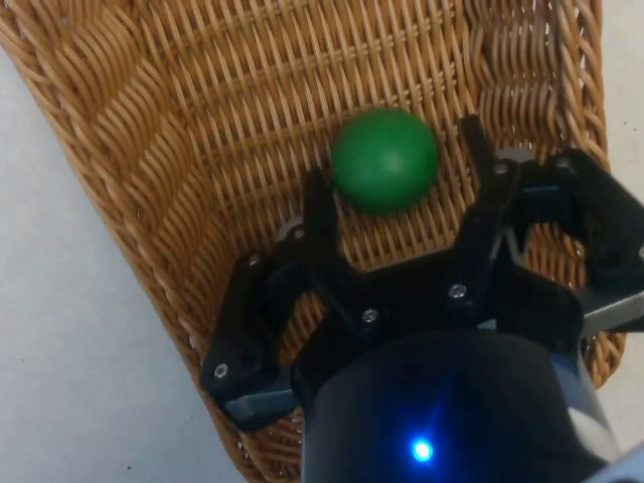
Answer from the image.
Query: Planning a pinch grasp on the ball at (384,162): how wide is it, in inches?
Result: ~1.7 in
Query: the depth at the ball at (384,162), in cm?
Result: ~24.0 cm
